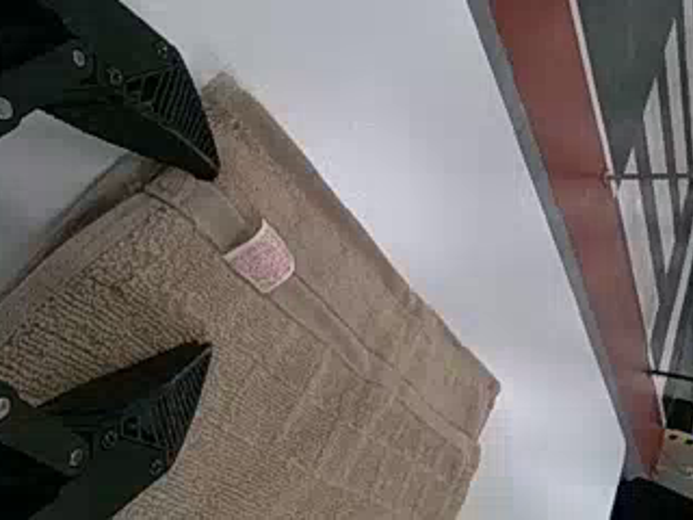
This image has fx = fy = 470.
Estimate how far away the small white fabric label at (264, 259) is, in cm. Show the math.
Real size: about 2.3 cm
Edges: (246, 276), (283, 243)
Size in pixels = sqrt((283 - 246)^2 + (276 - 243)^2) = 50 px
Distance from the camera = focal length * real size / size in pixels = 470 * 2.3 / 50 = 21.6 cm
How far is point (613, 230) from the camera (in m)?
3.47
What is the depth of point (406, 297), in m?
0.29
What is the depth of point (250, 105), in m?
0.20
